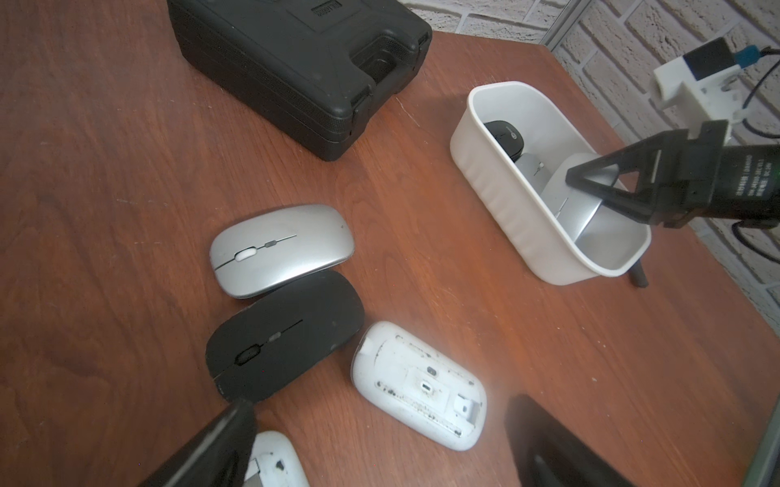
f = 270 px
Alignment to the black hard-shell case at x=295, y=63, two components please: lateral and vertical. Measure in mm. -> left: 78, up: 116
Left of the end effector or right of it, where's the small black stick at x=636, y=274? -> right
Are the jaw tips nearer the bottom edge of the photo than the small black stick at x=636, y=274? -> yes
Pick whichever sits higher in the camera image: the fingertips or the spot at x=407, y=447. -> the fingertips
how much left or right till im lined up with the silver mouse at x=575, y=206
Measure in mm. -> right: 227
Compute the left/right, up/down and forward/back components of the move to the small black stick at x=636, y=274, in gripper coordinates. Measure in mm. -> right: 347, down: 110, forward: 257
